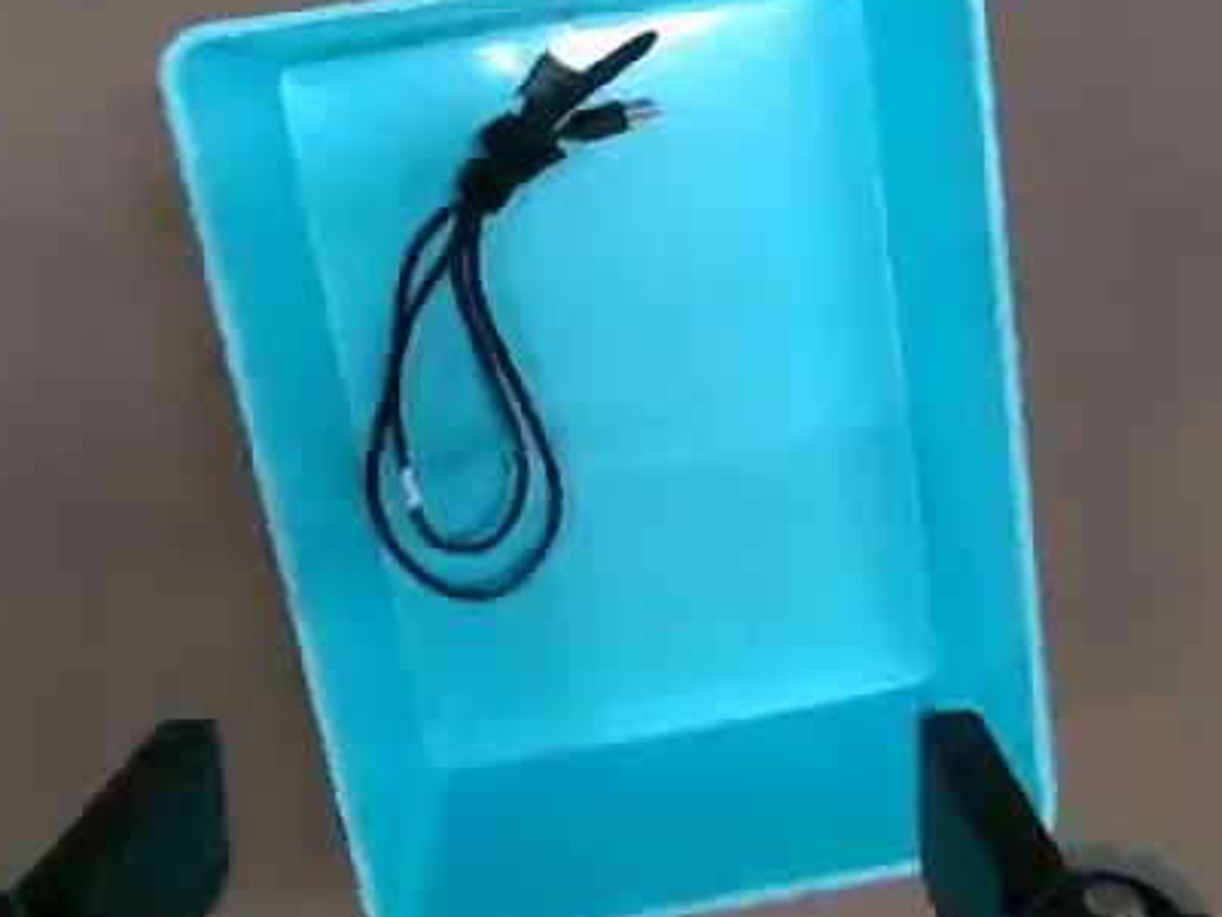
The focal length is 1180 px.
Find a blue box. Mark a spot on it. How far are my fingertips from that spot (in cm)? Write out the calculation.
Where the fingertips would meet: pixel (582, 723), depth: about 15.6 cm
Blue box: pixel (967, 339), depth: about 41.1 cm
Forward = object depth - fingertip depth = 41.1 - 15.6 = 25.5 cm
Right of the fingertips: about 12.0 cm
Down from the fingertips: about -4.4 cm
Straight-line distance = sqrt(forward^2 + right^2 + down^2) = sqrt(25.5^2 + 12.0^2 + (-4.4)^2) = 28.5 cm
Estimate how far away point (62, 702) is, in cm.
48.4
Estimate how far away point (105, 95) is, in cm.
43.8
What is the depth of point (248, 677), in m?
0.49
